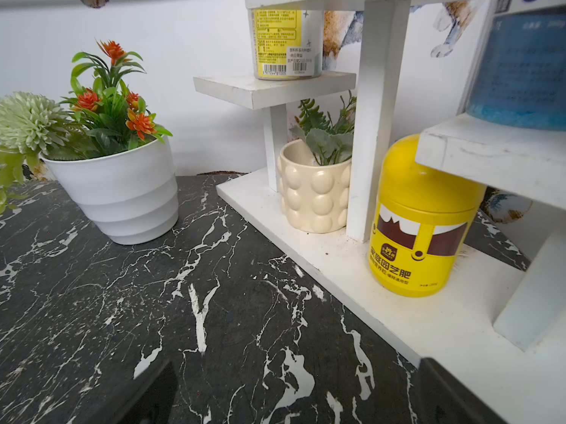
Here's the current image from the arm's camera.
Prompt: For alignment with the white flower pot located at x=123, y=188, is a rightward move of the end effector required? Write 1 for yes and 0 for no.
Response: 0

Prompt: What's the spacing between the jaw tips and the yellow bottle, in cm?
Response: 13.5 cm.

Prompt: Would the hand remain short of the white flower pot located at x=123, y=188 following a 10 cm forward move along its axis? Write 1 for yes and 0 for no.
Response: 1

